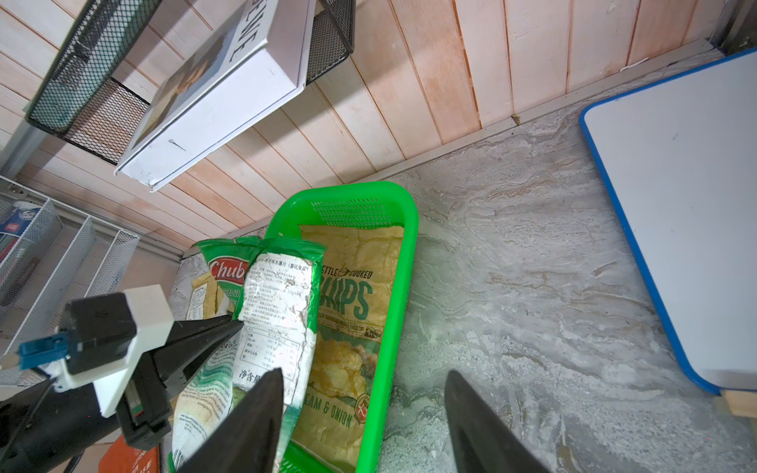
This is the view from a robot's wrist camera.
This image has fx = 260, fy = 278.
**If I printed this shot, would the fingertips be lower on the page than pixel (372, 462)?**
no

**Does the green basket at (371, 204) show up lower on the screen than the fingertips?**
no

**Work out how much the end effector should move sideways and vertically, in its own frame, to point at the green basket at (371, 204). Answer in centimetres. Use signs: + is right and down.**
[0.7, 4.5]

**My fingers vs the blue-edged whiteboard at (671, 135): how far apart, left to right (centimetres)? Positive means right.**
32.1

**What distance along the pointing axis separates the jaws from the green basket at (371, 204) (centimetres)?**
29.1

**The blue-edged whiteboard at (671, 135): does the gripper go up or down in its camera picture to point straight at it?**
up

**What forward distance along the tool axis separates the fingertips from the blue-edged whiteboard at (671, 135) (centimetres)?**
23.2

